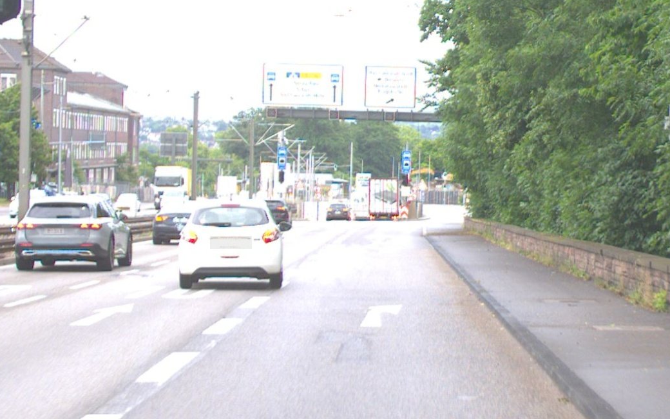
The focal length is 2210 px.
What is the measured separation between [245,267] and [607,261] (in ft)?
20.9

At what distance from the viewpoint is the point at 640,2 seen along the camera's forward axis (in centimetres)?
4156

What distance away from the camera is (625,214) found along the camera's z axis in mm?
39636

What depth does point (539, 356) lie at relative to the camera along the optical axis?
69.6 feet

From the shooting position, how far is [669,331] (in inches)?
974

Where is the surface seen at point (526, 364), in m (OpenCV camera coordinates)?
(1.77, 1.43, 20.39)

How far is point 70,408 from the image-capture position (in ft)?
52.4

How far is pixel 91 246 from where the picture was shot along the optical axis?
4250 centimetres

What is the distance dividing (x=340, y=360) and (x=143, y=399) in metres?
4.36

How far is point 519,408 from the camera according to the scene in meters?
16.2

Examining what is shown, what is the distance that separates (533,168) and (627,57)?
101 feet

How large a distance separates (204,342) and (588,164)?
25363 mm

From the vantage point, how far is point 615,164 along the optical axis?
44.4m

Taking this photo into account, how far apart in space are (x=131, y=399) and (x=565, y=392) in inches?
135

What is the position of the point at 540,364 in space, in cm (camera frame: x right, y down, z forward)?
(191, 143, 2038)

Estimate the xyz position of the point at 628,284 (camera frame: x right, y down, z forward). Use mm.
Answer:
(4515, 1148, 33810)

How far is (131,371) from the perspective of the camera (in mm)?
19303

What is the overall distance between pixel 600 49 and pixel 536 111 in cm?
1495
